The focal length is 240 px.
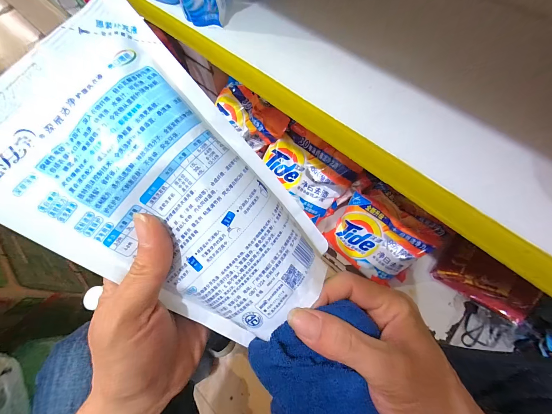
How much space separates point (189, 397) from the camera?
277 mm

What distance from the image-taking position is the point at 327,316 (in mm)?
155

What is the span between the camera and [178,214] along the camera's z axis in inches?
5.79

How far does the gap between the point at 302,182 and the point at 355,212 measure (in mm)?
151

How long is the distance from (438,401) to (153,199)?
0.200 meters

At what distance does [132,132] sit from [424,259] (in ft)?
2.253

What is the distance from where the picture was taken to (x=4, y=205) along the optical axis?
128 mm

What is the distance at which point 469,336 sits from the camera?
54.7 centimetres

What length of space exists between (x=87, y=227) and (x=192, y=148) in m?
0.075

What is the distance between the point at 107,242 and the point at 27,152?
2.39 inches

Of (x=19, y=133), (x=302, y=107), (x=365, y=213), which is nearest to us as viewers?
(x=19, y=133)

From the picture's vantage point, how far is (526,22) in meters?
0.512

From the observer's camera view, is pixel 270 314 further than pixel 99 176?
Yes

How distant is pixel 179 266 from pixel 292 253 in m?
0.074

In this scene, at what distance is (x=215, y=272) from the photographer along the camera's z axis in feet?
0.501

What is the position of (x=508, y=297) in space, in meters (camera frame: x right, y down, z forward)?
(0.460, 0.180, 0.481)

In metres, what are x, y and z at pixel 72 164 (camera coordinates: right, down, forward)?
(-0.110, -0.023, 0.132)

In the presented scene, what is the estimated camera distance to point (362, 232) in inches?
22.12

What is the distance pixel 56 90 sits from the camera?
12.9 cm

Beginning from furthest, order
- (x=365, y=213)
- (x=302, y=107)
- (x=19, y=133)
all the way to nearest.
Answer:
(x=365, y=213) > (x=302, y=107) > (x=19, y=133)

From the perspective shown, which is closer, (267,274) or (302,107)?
(267,274)

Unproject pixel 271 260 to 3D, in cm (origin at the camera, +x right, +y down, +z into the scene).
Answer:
(-0.3, 3.5, 15.7)

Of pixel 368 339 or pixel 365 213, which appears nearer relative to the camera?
pixel 368 339
